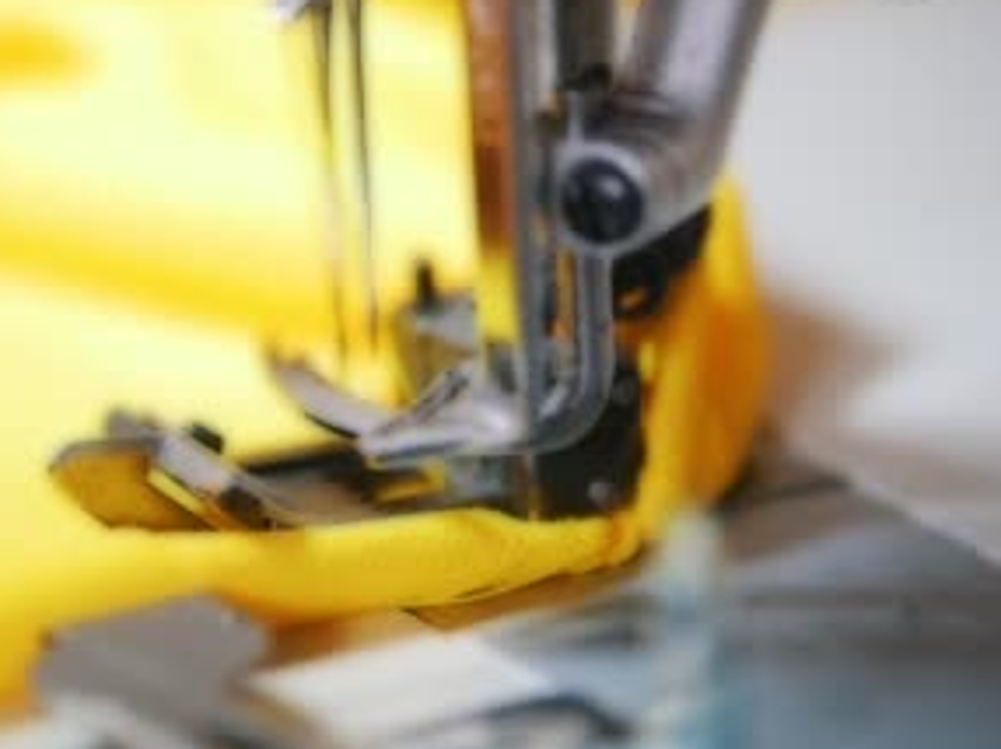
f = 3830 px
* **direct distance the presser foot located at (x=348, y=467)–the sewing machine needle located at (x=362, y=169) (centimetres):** 2.3
